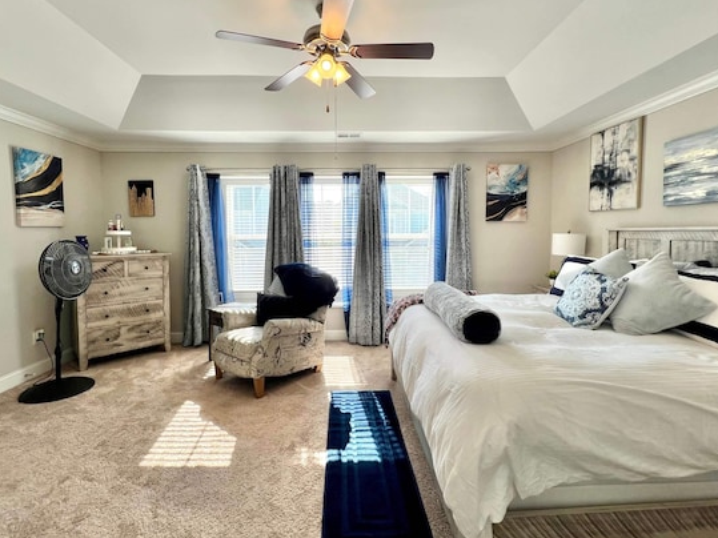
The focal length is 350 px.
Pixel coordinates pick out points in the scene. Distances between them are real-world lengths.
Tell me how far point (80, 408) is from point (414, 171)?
387cm

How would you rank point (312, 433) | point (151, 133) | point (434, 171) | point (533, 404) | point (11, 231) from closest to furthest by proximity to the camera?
point (533, 404), point (312, 433), point (11, 231), point (151, 133), point (434, 171)

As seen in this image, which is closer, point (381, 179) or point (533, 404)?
point (533, 404)

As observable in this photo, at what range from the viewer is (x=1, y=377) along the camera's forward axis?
296 cm

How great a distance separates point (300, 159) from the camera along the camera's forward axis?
412cm

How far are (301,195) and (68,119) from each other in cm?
227

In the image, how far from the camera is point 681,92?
2.53m

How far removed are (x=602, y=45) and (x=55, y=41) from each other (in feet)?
12.1

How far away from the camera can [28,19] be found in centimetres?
207

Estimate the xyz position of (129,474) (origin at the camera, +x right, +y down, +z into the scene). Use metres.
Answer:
(-1.27, 1.14, 2.00)

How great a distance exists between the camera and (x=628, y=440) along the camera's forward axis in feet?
4.36

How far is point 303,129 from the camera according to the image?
3.48m

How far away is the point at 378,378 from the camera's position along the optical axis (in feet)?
10.7

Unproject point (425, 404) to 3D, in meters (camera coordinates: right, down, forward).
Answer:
(0.30, 0.60, 1.62)

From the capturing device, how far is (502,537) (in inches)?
53.6

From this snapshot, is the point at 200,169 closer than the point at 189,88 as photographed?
No

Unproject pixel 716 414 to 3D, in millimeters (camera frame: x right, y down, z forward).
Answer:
(1305, 530, 1337)

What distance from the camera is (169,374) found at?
10.9ft

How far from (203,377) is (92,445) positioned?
1.04m

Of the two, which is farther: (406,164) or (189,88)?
(406,164)

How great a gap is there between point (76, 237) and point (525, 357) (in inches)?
158

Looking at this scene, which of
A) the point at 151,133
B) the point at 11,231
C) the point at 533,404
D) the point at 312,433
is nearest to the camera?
the point at 533,404

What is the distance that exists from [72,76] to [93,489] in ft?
9.36
